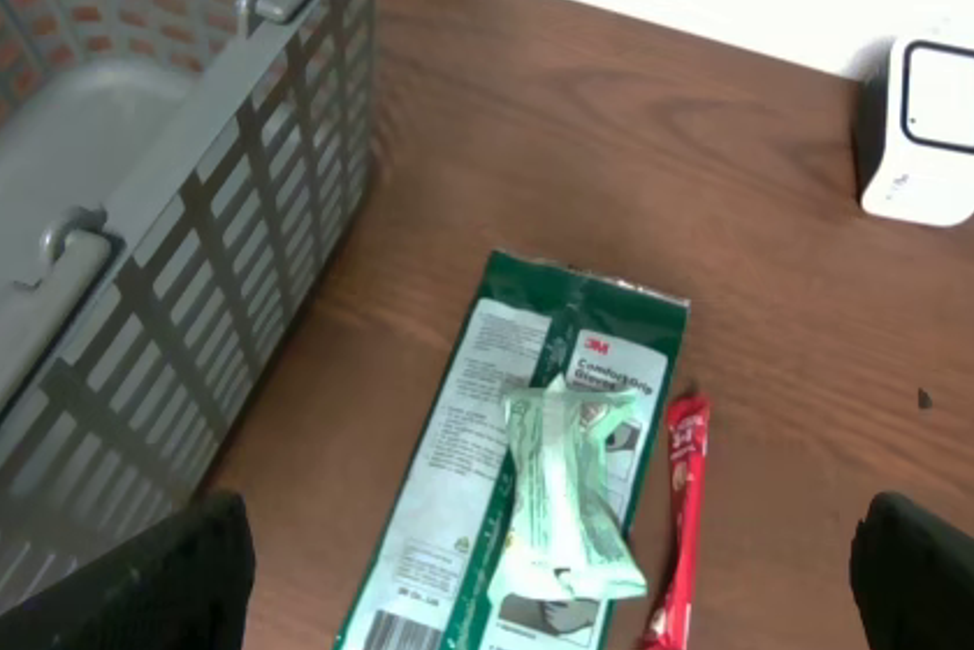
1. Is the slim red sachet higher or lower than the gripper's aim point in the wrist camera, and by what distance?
0.283 metres down
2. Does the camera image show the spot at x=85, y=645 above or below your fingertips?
below
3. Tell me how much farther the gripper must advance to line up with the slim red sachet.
about 0.201 metres
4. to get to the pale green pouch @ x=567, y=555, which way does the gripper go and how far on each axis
0.011 metres to the right, 0.233 metres down, 0.214 metres forward
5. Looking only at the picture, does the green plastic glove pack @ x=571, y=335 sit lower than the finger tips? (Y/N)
N
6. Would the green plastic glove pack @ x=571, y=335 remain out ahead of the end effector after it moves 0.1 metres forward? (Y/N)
Y
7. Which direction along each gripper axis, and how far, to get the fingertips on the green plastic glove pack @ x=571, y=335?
0.016 metres to the right, 0.183 metres down, 0.350 metres forward
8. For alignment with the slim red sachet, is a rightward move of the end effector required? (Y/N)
Y
